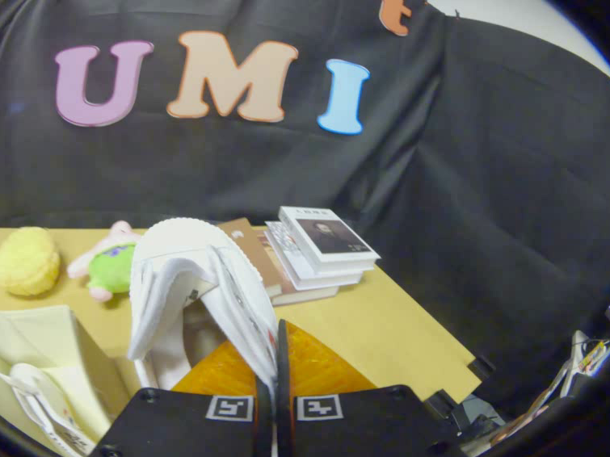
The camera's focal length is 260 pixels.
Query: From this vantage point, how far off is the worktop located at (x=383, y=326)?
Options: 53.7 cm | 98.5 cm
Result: 53.7 cm
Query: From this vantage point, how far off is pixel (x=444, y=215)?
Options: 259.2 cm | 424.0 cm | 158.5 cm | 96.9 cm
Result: 96.9 cm
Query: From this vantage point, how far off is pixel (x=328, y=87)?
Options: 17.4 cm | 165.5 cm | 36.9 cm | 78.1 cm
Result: 78.1 cm
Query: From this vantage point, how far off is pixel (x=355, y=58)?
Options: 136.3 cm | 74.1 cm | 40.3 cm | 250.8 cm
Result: 74.1 cm
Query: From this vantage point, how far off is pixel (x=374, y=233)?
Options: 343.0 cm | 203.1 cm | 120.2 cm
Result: 120.2 cm
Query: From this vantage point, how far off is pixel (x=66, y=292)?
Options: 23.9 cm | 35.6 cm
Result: 35.6 cm
